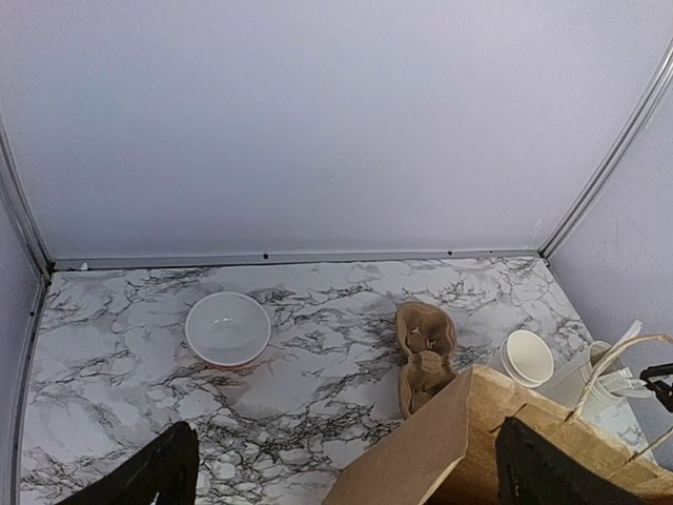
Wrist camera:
Q: Is it the surface at 492,261 or the surface at 489,478 that's closer to the camera?
(A) the surface at 489,478
(B) the surface at 492,261
A: A
Q: i need the depth for the surface at 120,342
(A) 44.6 cm
(B) 21.9 cm
A: A
Q: Check whether the surface at 325,79 lies at a greater depth than the surface at 606,108.
(A) Yes
(B) No
A: B
Q: Estimate how far from the lens the surface at 184,208 is.
(A) 86.7 cm
(B) 53.3 cm
A: B
Q: distance camera the surface at 404,115
(A) 51.0 cm
(B) 84.2 cm
A: A
Q: Quick check: how far is the surface at 606,108 from the surface at 489,478?
(A) 74.4 cm
(B) 139.7 cm
(C) 262.5 cm
A: A
